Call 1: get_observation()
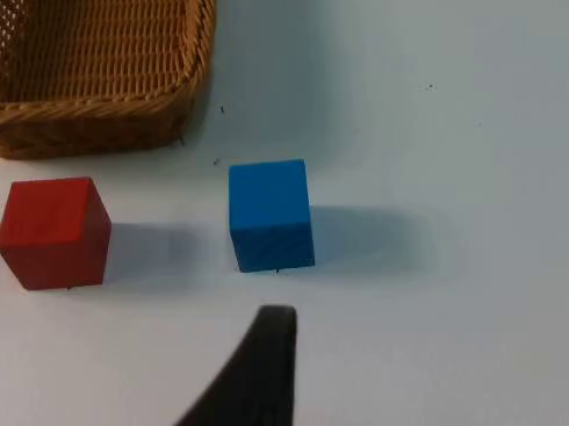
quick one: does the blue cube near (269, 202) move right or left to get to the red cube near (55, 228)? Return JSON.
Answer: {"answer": "left"}
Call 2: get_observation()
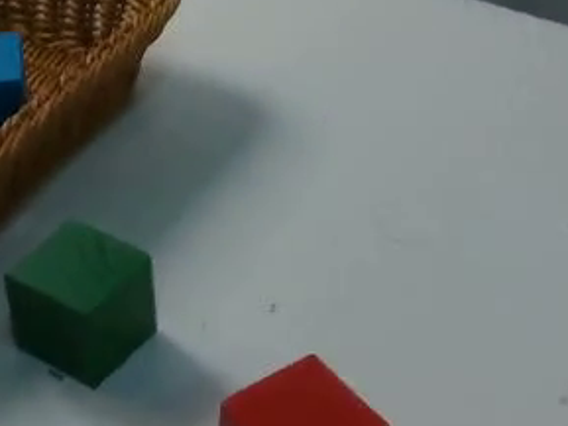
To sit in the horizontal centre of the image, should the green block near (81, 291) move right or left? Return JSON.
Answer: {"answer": "right"}
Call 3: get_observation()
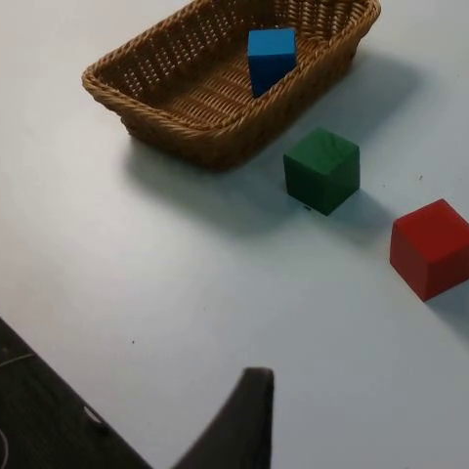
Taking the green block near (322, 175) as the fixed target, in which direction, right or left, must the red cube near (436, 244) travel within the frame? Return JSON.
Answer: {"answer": "left"}
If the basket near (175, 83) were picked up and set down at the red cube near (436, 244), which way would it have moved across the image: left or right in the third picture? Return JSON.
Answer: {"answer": "right"}
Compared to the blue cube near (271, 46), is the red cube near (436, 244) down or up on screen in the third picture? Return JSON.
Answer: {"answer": "down"}
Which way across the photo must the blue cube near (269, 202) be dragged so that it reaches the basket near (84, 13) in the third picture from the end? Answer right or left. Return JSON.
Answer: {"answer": "left"}
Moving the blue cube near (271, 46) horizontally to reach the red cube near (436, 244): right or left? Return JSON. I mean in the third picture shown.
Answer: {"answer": "right"}
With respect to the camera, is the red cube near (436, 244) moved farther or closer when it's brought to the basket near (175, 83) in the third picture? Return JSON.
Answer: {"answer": "farther"}
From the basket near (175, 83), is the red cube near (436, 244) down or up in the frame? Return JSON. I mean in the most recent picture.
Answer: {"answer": "down"}
